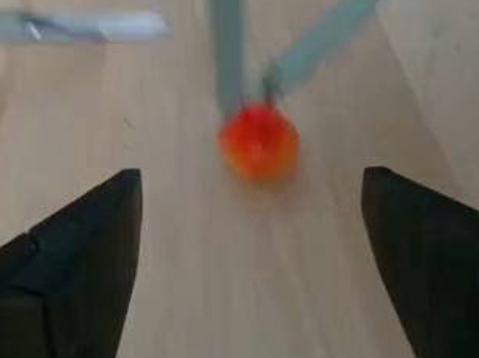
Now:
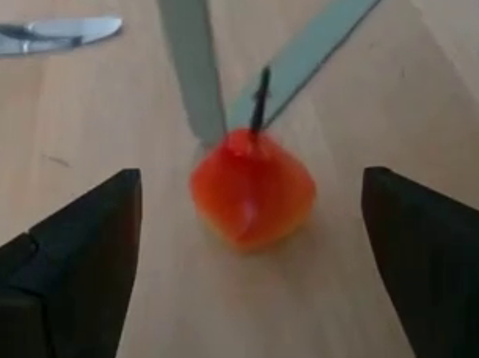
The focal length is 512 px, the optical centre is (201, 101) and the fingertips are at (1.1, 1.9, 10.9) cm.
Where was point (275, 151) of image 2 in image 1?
[279, 118]
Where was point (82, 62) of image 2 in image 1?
[136, 50]
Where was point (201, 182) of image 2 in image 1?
[225, 137]
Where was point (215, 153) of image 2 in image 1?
[236, 117]
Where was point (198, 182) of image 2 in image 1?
[223, 137]
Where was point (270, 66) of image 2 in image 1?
[278, 60]
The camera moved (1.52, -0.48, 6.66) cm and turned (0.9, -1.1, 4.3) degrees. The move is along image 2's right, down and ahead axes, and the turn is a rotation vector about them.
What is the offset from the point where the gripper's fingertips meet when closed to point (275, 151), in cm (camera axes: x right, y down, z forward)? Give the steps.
In image 1: (279, 118)
Lens distortion: small
Without the rotation = (279, 118) rotated by (-0.9, 1.1, -4.3) degrees = (290, 120)
Shift in y = 120 − 151 = -31 px
Pixels from centre = 120 − 101 = 19 px
Depth = (focal length × move down − pixels from centre × move ahead) ÷ shift = (512 × (-0.48) − 19 × 6.66) ÷ (-31) = (-245.76 − 126.54) ÷ (-31) = -372.3 ÷ (-31) = 12.0 cm
Right of the camera = (x − centre x) × depth ÷ focal length = (275 − 201) × 12.0 ÷ 512 = 1.7 cm
Down from the camera = (y − centre y) × depth ÷ focal length = (151 − 101) × 12.0 ÷ 512 = 1.2 cm
Offset = (right, down, depth) − fingertips = (1.7, 1.2, 12.0) − (1.1, 1.9, 10.9) = (0.6, -0.7, 1.1) cm
If I closed now, would that point be between the fingertips? maybe
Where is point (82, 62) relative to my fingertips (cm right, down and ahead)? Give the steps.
In image 1: (136, 50)
Lens distortion: small
Without the rotation = (136, 50) rotated by (-0.9, 1.1, -4.3) degrees = (143, 63)
Shift in x = 143 − 82 = 61 px
Pixels from centre = 143 − 201 = -58 px
Depth = (focal length × move right − pixels from centre × move ahead) ÷ shift = (512 × 1.52 − (-58) × 6.66) ÷ 61 = (778.24 − (-386.28)) ÷ 61 = 1164.52 ÷ 61 = 19.1 cm
Right of the camera = (x − centre x) × depth ÷ focal length = (82 − 201) × 19.1 ÷ 512 = -4.4 cm
Down from the camera = (y − centre y) × depth ÷ focal length = (62 − 101) × 19.1 ÷ 512 = -1.5 cm
Offset = (right, down, depth) − fingertips = (-4.4, -1.5, 19.1) − (1.1, 1.9, 10.9) = (-5.5, -3.4, 8.2) cm
If I closed now, would that point be between the fingertips? no
